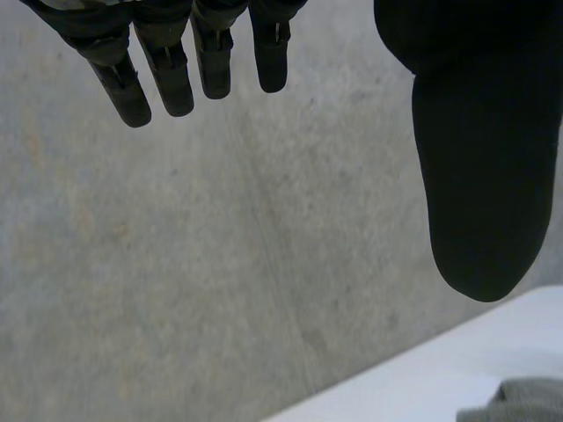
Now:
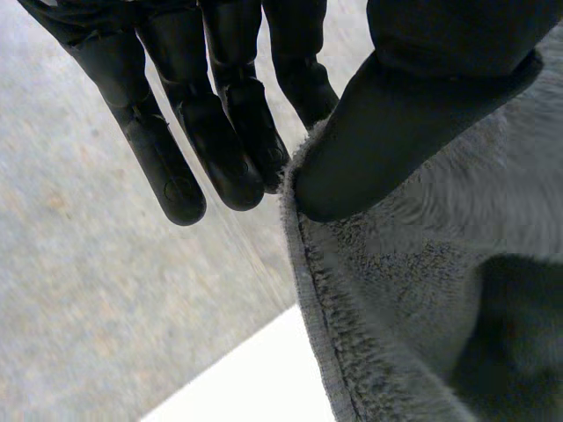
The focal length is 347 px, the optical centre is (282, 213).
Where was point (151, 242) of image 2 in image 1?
[199, 290]
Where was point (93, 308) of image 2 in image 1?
[126, 344]
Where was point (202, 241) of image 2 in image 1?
[248, 301]
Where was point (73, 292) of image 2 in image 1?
[112, 323]
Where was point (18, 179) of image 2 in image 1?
[95, 201]
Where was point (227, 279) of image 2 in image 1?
[263, 345]
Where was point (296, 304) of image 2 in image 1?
[330, 391]
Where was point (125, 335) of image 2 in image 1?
[148, 380]
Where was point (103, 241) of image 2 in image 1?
[154, 278]
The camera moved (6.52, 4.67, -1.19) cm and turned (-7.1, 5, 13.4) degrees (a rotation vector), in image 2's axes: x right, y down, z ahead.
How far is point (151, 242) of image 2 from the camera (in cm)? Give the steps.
Match in image 1: (199, 290)
Lens distortion: small
Corrected for the turn = (199, 290) rotated by (7.1, -5, -13.4) degrees = (184, 268)
Shift in x = 184 - 151 = 33 px
Pixels from centre = 184 - 282 = -98 px
Depth = (focal length * move right - pixels from centre * move ahead) / shift = (347 * 6.52 - (-98) * (-1.19)) / 33 = (2262.44 - 116.62) / 33 = 2145.82 / 33 = 65.0 cm
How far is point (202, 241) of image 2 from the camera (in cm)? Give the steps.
Match in image 1: (248, 301)
Lens distortion: small
Corrected for the turn = (248, 301) rotated by (7.1, -5, -13.4) degrees = (235, 266)
Shift in x = 235 - 202 = 33 px
Pixels from centre = 235 - 282 = -47 px
Depth = (focal length * move right - pixels from centre * move ahead) / shift = (347 * 6.52 - (-47) * (-1.19)) / 33 = (2262.44 - 55.93) / 33 = 2206.51 / 33 = 66.9 cm
